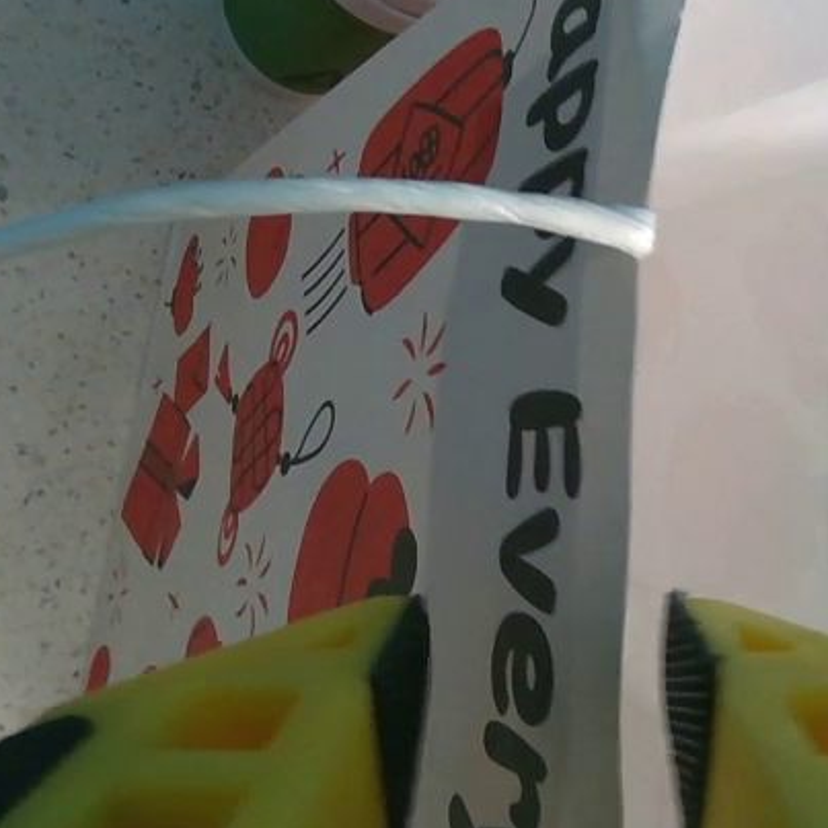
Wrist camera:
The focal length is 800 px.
For the fingertips to be even with the paper bag at (541, 432), the arm must advance 1.3 cm.
In the wrist view, the vertical jog that puts the tool tip in line with the paper bag at (541, 432) is 2.0 cm up.
